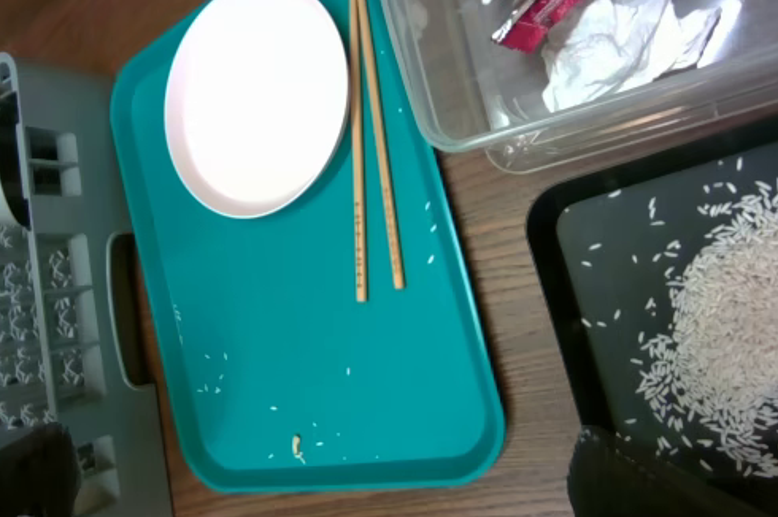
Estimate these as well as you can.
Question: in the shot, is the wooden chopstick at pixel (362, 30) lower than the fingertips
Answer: no

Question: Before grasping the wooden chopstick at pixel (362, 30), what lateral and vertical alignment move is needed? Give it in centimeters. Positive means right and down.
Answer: 2.8, -7.1

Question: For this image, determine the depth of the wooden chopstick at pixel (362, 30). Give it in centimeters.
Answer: 37.0

